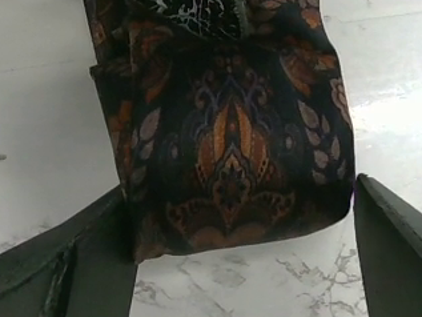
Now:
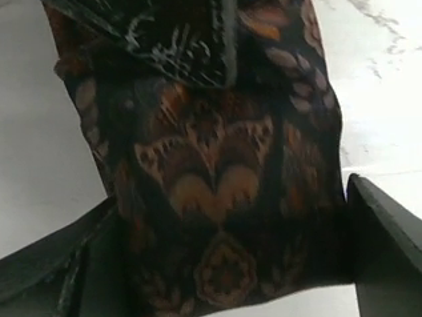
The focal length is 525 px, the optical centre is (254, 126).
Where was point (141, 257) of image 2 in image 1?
moved
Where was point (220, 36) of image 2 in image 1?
moved
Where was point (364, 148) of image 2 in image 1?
out of view
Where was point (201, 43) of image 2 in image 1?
moved
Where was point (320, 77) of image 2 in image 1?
moved
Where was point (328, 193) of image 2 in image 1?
moved
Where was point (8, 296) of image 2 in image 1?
on the gripper
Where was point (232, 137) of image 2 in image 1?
moved
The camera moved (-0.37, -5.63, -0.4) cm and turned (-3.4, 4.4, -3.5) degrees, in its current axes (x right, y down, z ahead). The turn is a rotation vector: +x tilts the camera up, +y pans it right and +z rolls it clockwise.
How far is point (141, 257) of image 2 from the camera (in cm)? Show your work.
Match in image 1: it moved, so can't triangulate
Estimated depth ≈ 12.1 cm
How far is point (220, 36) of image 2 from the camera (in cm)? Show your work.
Match in image 1: it moved, so can't triangulate
Estimated depth ≈ 10.3 cm
